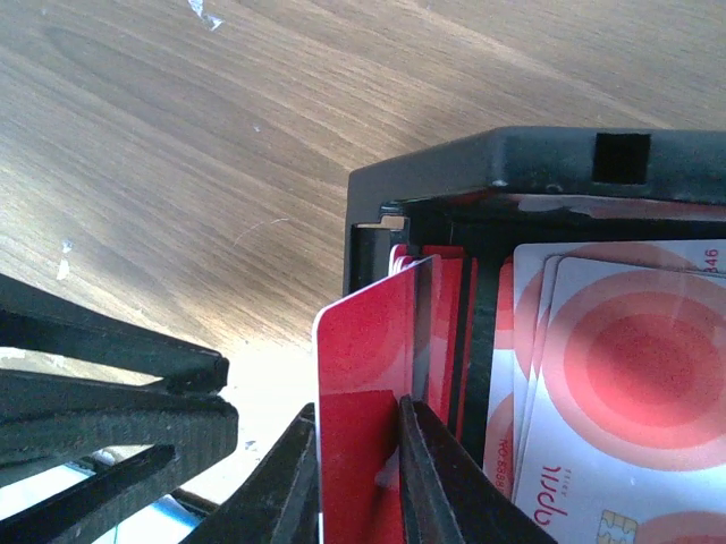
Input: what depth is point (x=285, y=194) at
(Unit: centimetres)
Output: 16.0 centimetres
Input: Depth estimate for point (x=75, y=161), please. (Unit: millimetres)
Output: 187 millimetres
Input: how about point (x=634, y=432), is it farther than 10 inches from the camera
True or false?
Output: False
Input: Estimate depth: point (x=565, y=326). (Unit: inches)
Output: 4.8 inches
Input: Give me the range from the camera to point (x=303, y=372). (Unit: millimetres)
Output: 163 millimetres
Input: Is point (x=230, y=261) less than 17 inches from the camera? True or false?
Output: True
